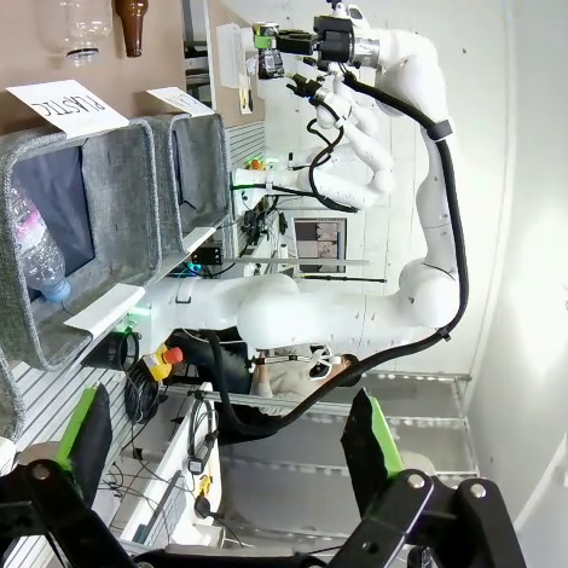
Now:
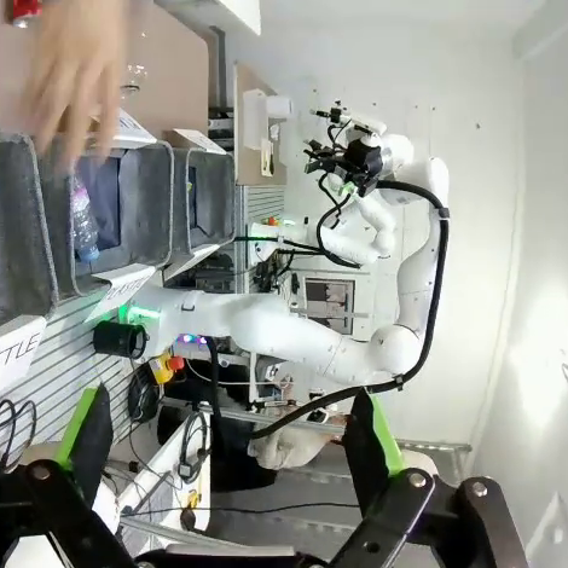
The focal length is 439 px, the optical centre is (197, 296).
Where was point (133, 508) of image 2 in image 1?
[147, 524]
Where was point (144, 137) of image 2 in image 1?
[111, 120]
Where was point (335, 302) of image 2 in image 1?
[326, 241]
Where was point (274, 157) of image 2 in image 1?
[253, 92]
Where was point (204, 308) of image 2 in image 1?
[203, 298]
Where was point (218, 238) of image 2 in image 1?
[210, 214]
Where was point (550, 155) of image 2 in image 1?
[545, 83]
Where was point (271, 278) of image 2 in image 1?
[259, 223]
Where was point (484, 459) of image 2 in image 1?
[484, 390]
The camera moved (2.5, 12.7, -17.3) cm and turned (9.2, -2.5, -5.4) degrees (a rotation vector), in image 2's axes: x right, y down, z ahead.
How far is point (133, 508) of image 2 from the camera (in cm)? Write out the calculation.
Same point in image 1: (147, 524)
Lens distortion: too large to triangulate
Estimated depth ≈ 100.8 cm
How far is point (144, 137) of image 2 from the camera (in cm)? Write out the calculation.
Same point in image 1: (111, 120)
Lens distortion: too large to triangulate
Estimated depth ≈ 66.4 cm
